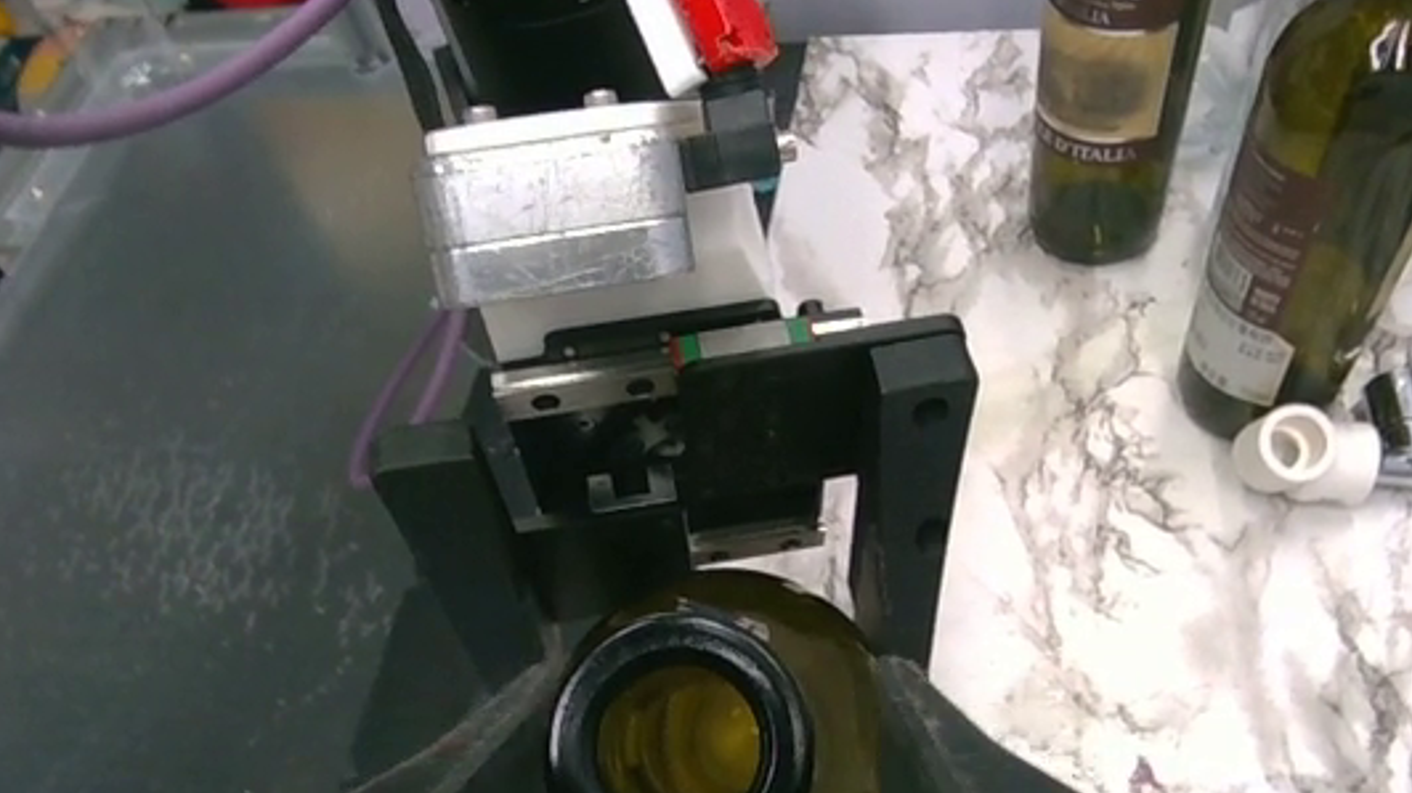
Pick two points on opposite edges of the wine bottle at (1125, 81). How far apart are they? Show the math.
True size ~ 7.2 cm
Endpoints: (1037, 72), (1190, 89)
Apparent size = sqrt((1190 - 1037)**2 + (89 - 72)**2) = 154 px
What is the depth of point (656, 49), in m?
0.164
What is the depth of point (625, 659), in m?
0.112
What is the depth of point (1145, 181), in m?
0.530
